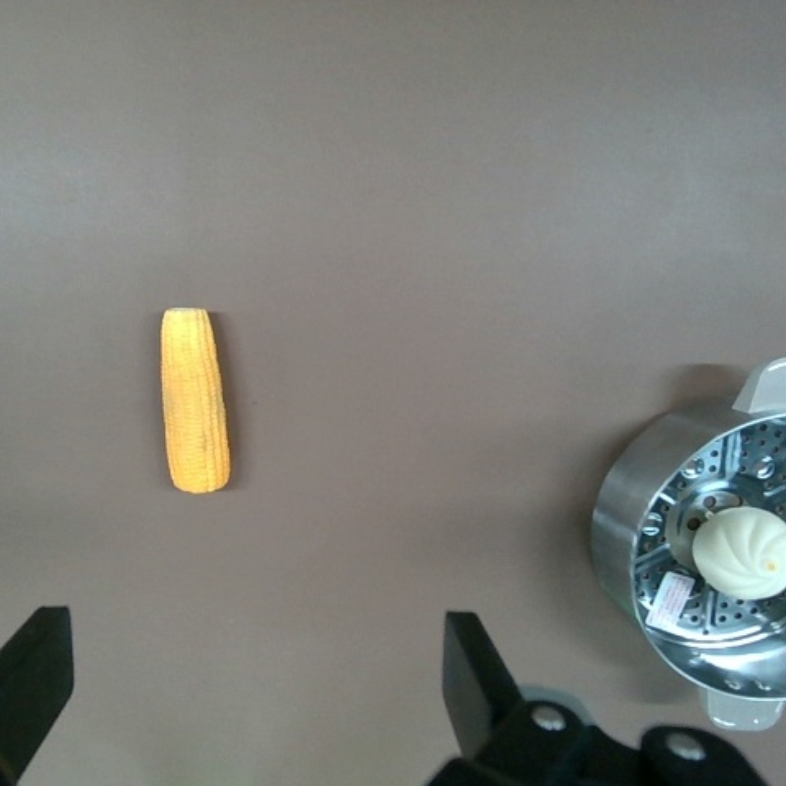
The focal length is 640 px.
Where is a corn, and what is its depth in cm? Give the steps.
Pixel: (194, 402)
Endpoints: (184, 309), (201, 491)
Size in pixels = √((201 − 184)² + (491 − 309)²) = 183 px
Actual size ≈ 15.0 cm
Distance = focal length × actual size ÷ size in pixels = 640 × 15.0 ÷ 183 = 52.5 cm
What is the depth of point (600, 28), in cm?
49.5
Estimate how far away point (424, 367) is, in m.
0.54
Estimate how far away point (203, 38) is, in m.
0.50
